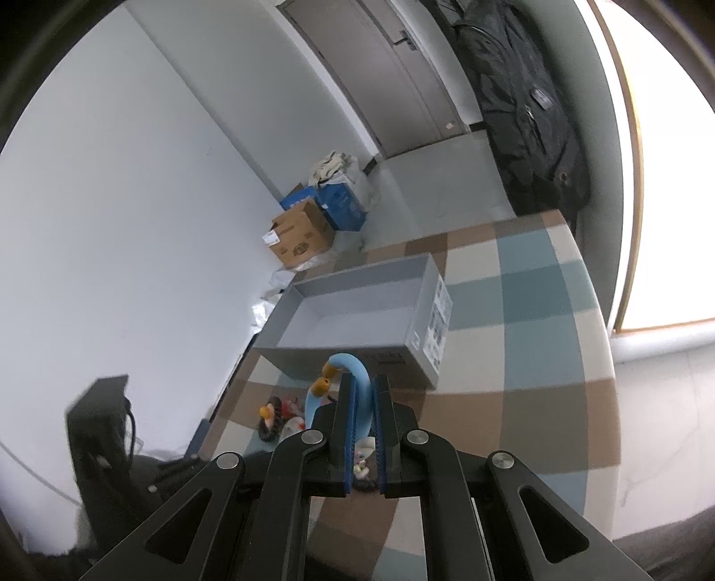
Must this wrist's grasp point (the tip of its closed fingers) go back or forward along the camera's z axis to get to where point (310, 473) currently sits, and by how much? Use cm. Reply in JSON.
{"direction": "back", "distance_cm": 6.3}

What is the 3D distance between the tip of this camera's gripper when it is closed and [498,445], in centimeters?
10.5

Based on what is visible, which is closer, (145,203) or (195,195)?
(145,203)

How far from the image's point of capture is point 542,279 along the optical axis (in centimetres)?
21.8

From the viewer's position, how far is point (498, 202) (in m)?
1.047

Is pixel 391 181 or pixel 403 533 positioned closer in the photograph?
pixel 403 533

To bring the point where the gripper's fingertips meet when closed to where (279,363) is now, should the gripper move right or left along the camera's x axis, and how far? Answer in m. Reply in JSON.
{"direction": "left", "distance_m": 0.092}

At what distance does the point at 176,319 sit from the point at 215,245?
1.204 feet

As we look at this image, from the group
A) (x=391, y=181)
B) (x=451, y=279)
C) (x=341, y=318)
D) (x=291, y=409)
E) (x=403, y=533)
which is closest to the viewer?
(x=403, y=533)

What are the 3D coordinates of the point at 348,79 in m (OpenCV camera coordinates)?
(-0.143, -2.014, 1.776)

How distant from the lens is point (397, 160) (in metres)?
2.177

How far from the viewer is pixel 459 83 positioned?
61.07 inches

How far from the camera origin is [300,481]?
0.060m

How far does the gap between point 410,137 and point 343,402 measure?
8.498 ft

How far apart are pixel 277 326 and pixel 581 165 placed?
514 millimetres

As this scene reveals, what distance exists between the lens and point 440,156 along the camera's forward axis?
1.776 meters

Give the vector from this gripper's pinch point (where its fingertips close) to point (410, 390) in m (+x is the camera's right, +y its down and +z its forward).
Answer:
(0.037, 0.030, 0.092)

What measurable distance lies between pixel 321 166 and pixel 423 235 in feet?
2.416

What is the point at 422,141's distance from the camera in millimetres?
2100

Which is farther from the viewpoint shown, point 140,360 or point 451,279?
point 140,360

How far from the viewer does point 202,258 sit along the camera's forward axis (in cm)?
101.1

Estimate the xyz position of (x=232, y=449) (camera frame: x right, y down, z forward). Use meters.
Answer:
(-0.159, 0.166, 0.272)

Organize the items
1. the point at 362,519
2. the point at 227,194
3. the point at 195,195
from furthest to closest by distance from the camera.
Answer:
the point at 227,194, the point at 195,195, the point at 362,519

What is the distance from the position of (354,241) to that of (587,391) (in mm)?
1241

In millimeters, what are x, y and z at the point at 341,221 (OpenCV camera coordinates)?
(-123, -469, 1391)

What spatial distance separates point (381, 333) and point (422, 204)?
4.190 ft

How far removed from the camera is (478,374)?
0.198m
